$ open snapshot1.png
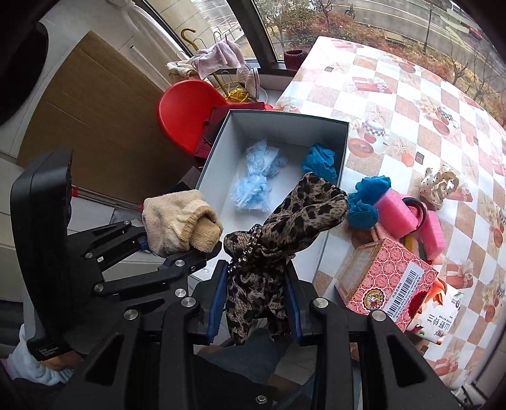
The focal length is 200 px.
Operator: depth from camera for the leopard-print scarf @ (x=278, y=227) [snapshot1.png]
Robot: Looks like 0.100 m.
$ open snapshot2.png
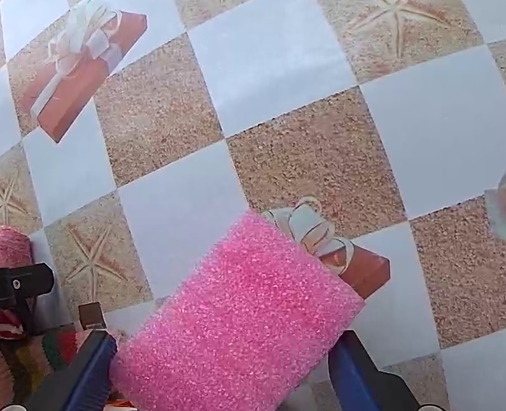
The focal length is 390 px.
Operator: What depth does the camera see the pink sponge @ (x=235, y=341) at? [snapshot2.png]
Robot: Depth: 0.105 m.
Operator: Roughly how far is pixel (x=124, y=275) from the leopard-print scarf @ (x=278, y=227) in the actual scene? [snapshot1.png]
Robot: Somewhere around 1.040 m.
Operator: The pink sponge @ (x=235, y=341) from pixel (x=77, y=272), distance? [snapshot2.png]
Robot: 0.147 m or so.
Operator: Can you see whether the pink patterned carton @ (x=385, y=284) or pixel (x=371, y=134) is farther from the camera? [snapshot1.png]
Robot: Pixel (x=371, y=134) is more distant.
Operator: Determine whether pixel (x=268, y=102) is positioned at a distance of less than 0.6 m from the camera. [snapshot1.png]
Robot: no
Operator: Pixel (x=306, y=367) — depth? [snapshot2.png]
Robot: I'd estimate 0.101 m.
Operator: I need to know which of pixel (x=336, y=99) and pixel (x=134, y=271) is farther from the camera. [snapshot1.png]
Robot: Pixel (x=134, y=271) is more distant.
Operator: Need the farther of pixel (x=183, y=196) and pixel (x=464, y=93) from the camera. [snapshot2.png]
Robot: I'd go with pixel (x=183, y=196).
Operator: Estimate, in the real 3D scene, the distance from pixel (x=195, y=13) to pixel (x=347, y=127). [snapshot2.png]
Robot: Roughly 0.097 m in a straight line.
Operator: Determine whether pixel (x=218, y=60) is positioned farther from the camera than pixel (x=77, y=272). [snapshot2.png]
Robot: no
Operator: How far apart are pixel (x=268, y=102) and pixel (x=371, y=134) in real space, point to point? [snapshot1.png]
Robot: ~0.945 m
